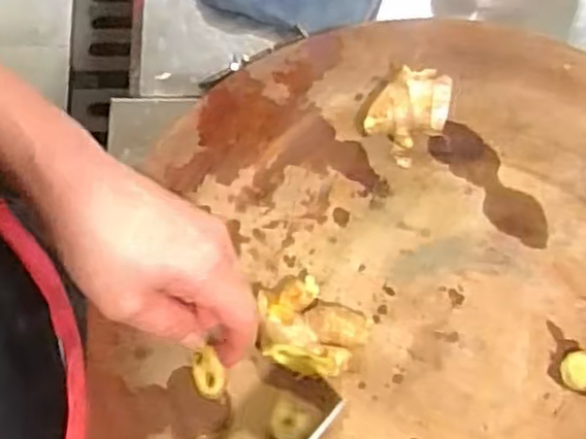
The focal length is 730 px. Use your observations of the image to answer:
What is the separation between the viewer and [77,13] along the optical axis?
79.2 cm

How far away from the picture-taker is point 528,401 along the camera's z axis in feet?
1.402

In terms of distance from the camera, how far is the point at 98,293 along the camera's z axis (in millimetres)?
340

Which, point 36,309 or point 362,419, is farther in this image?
point 362,419

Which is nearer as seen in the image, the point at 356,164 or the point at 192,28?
the point at 356,164

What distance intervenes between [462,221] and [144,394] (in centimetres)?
21.8

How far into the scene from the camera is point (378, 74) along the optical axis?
47.2 centimetres

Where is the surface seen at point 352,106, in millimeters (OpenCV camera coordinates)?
(38, -72, 468)

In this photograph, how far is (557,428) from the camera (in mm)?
423

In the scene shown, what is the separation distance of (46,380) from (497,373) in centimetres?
25.3

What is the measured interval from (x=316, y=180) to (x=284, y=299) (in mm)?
80

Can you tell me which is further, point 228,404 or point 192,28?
point 192,28

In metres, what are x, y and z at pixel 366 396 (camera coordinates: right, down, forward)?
(0.043, 0.104, 0.429)

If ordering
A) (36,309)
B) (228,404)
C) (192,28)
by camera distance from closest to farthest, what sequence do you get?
(36,309), (228,404), (192,28)

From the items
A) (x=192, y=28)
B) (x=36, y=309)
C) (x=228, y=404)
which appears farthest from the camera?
(x=192, y=28)

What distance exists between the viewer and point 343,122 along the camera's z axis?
0.464 meters

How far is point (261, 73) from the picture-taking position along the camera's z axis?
471 mm

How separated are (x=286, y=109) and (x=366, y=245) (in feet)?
0.330

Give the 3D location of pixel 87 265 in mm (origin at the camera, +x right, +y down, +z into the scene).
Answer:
(-96, 21, 337)

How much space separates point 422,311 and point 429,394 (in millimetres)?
48

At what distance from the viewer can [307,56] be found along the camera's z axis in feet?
1.561

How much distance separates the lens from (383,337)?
17.19 inches

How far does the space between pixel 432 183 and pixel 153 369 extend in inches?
8.06
